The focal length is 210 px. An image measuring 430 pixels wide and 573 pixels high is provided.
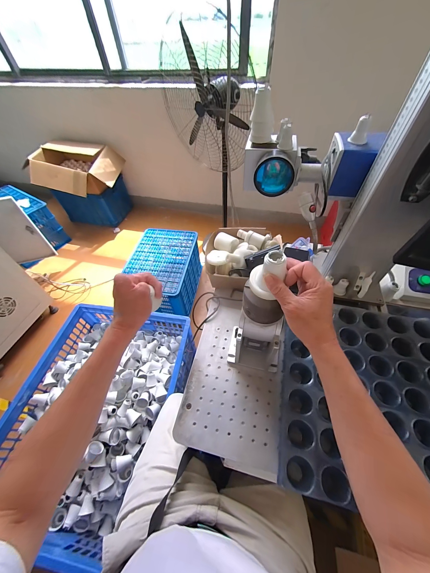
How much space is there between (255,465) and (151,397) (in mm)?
612

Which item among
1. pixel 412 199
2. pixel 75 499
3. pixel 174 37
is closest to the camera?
pixel 412 199

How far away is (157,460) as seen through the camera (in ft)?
1.729

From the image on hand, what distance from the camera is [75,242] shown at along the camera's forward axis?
7.454 ft

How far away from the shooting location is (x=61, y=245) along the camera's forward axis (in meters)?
2.204

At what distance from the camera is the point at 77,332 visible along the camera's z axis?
1151mm

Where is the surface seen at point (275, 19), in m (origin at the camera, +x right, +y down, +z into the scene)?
(0.358, -1.583, 1.262)

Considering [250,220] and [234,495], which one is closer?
[234,495]

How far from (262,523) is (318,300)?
1.526ft

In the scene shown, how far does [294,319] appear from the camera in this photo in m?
0.296

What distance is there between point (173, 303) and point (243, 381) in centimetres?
90.9

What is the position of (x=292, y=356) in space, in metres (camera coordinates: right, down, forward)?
(0.167, 0.150, 0.457)

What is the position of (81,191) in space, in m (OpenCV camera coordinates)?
(-1.185, -0.848, 1.894)

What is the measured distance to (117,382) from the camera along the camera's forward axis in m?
0.894

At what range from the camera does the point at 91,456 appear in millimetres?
787

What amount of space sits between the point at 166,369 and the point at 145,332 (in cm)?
26.6

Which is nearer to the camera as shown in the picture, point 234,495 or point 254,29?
point 234,495

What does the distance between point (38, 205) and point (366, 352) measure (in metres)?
2.590

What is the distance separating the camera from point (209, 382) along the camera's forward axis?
50.2 centimetres

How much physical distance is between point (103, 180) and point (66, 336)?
1.508 meters

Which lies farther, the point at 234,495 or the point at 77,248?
the point at 77,248

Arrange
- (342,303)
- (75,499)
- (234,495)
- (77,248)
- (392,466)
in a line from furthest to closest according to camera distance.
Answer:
1. (77,248)
2. (75,499)
3. (342,303)
4. (234,495)
5. (392,466)

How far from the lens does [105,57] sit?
5.567ft
